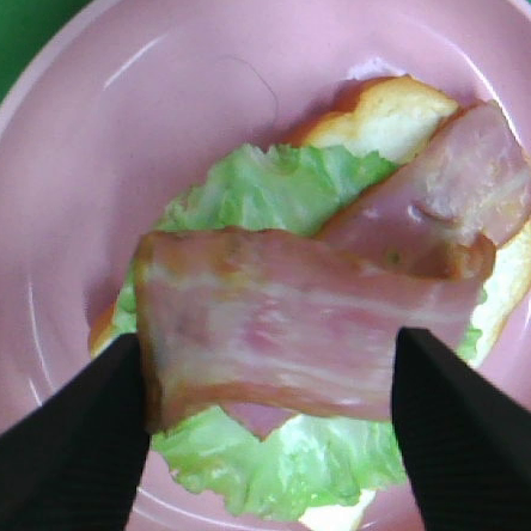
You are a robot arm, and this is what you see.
Lining my fingers up with the round pink plate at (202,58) takes a sideways move of 1.9cm left.
The left-right offset of the sandwich with respect to the end effector is 0.1cm right.
Measured from the camera, the sandwich is 12.1cm away.
